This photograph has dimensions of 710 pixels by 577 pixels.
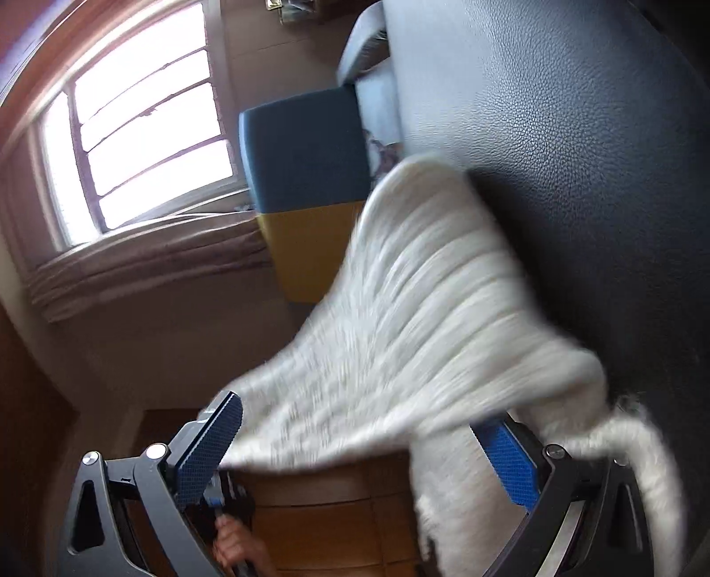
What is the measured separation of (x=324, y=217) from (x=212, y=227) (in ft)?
1.649

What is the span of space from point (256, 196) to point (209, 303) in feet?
2.377

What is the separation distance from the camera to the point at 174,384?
5.346 ft

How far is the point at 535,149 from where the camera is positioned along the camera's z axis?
8.1 cm

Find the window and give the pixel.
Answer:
(147, 133)

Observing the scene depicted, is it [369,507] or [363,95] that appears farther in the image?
[369,507]

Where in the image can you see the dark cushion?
(577, 156)

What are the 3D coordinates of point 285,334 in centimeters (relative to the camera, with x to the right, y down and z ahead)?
(-37.7, 13.7, 144.8)

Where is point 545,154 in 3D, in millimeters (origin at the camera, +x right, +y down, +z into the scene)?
(77, -63, 77)

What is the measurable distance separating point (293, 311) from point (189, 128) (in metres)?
1.022

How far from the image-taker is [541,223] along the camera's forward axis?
9.5cm

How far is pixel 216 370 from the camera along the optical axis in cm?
157.3

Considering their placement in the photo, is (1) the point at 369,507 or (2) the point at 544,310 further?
(1) the point at 369,507

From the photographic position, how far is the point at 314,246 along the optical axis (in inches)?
36.35

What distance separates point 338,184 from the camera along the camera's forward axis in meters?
0.775

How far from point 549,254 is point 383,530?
1.509 m

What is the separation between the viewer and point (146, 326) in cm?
133.8

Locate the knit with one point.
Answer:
(400,311)

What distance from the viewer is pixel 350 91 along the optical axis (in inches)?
23.58

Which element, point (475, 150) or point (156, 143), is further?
point (156, 143)
